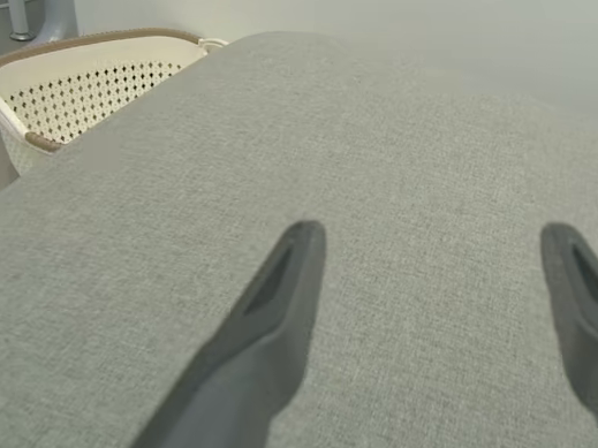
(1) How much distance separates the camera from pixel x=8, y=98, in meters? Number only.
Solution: 0.852
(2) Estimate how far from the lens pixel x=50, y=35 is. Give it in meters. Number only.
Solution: 1.029
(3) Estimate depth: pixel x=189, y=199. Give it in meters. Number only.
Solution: 0.316
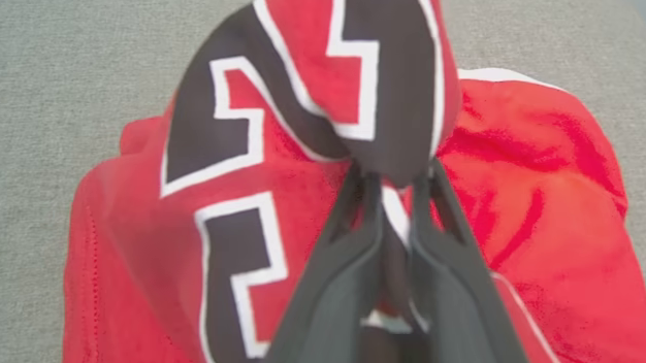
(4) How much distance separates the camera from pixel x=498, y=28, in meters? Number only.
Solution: 0.333
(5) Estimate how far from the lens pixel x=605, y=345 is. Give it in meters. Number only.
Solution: 0.190
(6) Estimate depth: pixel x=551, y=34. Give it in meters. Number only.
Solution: 0.333
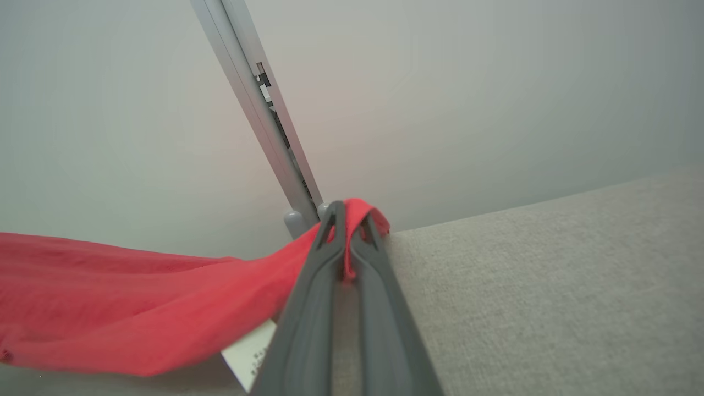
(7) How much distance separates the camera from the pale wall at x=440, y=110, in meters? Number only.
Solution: 0.407
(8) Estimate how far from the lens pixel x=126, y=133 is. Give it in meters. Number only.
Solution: 0.442
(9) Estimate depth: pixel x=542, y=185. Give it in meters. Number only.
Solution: 0.464
